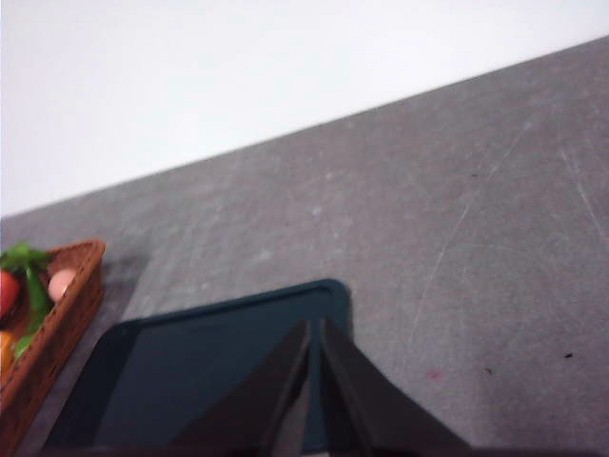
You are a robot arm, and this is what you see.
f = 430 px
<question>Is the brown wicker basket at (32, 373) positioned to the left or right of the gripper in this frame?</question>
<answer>Left.</answer>
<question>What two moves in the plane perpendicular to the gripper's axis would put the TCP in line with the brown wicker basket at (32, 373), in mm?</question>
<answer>Left by 249 millimetres, down by 188 millimetres.</answer>
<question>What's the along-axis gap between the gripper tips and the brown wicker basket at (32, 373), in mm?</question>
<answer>~206 millimetres.</answer>
